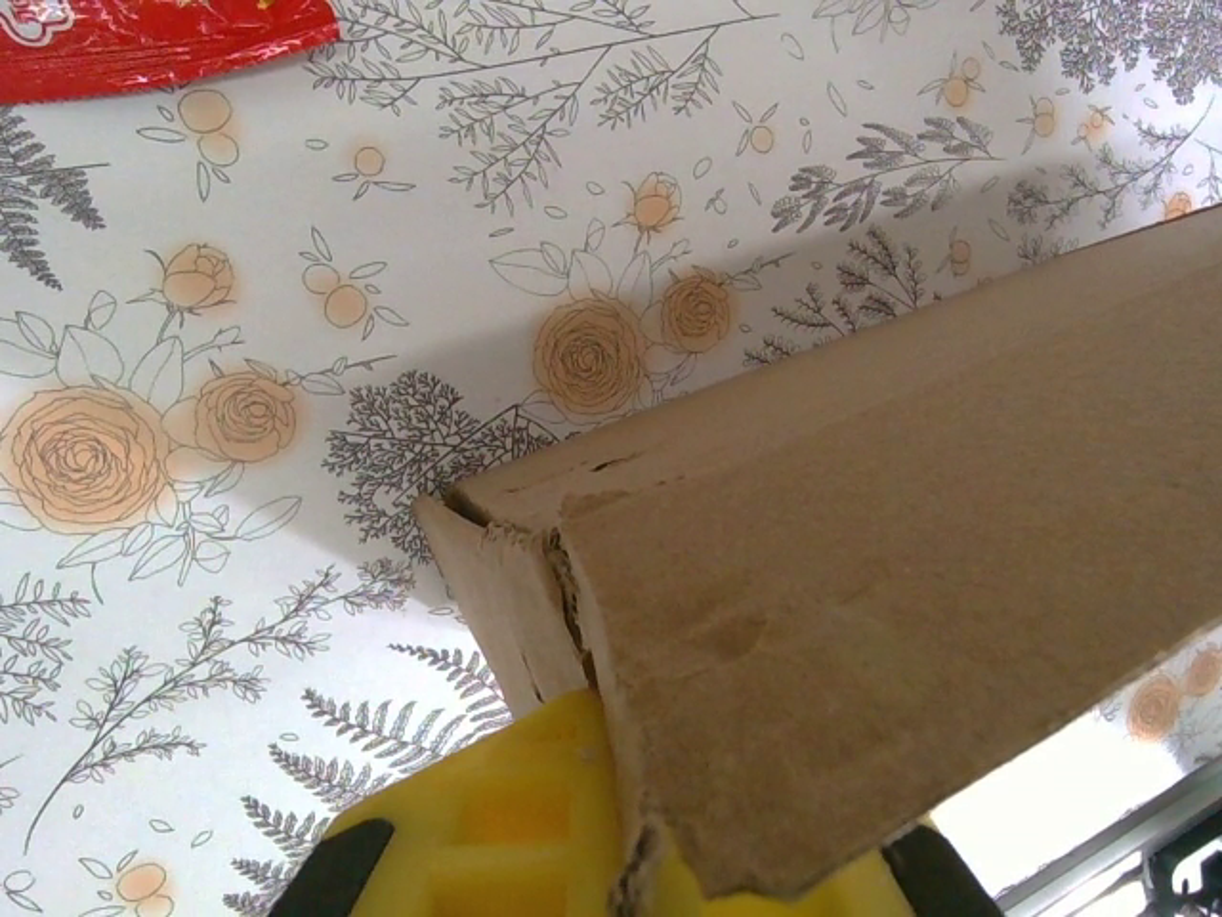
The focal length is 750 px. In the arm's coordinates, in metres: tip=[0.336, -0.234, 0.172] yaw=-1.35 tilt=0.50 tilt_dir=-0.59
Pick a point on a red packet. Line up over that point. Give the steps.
Red packet: at (153, 29)
Where the gripper would land: (446, 517)
Gap right in the image ≈ -0.069 m
Gap up in the image ≈ 0.132 m
Image right, in the arm's axes = (cos(yaw), sin(yaw)) = (cos(-1.35), sin(-1.35)) = (0.219, -0.976)
Image up, in the arm's axes = (-sin(yaw), cos(yaw)) = (0.976, 0.219)
Move = gap right × image right + gap up × image up = -0.069 × (0.219, -0.976) + 0.132 × (0.976, 0.219) = (0.114, 0.096) m
New position = tip + move = (0.336, -0.234) + (0.114, 0.096) = (0.450, -0.138) m
Length of the move = √(0.114² + 0.096²) = 0.149 m
Lined up before the move (within 0.02 m)? 0.149 ≥ 0.02, so no
